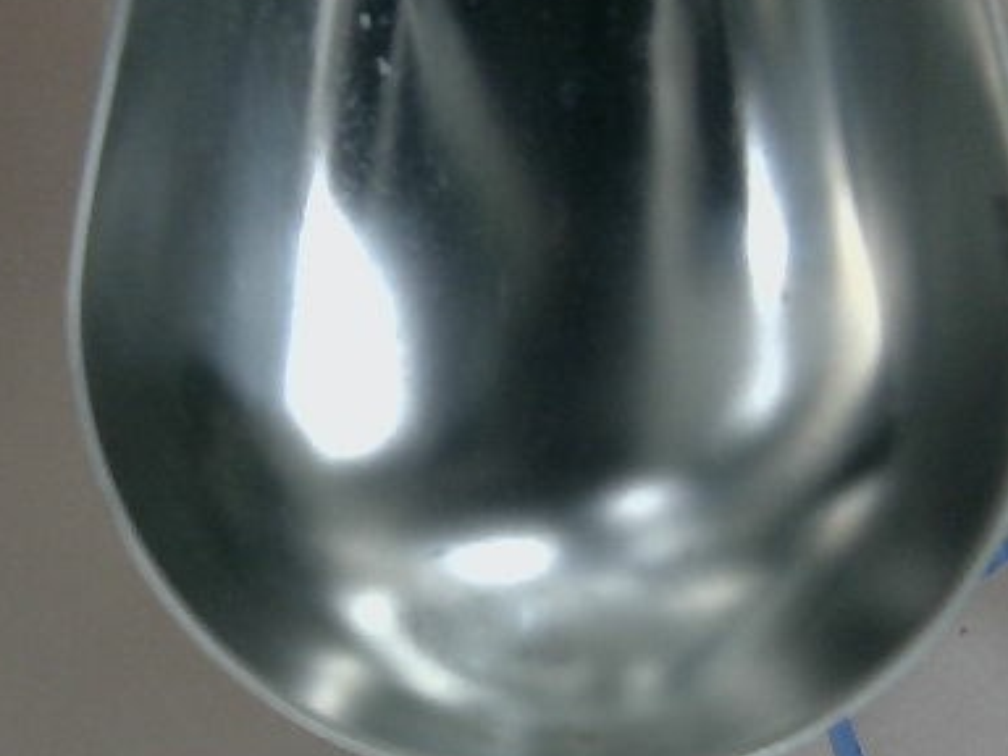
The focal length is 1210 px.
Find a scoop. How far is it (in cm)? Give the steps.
Position in the image: (557, 290)
Edge pixels: (127, 527), (996, 527)
Apparent size = 996 − 127 = 869 px
True size ≈ 7.7 cm
Distance = focal length × true size ÷ apparent size = 1210 × 7.7 ÷ 869 = 10.7 cm
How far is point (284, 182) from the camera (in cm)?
11.2
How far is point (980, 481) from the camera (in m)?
0.108
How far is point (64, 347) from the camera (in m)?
0.339
